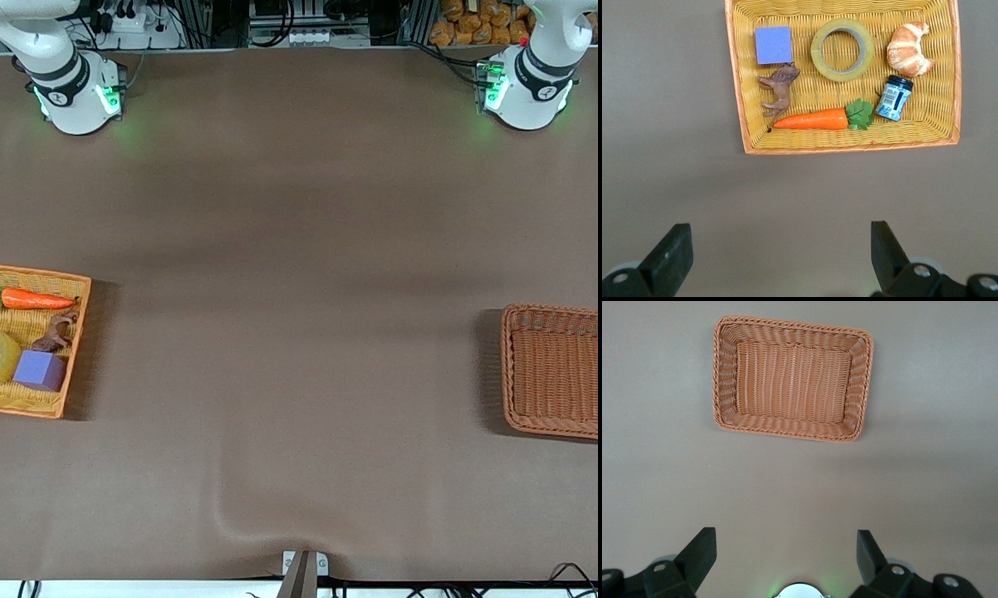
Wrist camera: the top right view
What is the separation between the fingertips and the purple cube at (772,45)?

It's 39.6 centimetres.

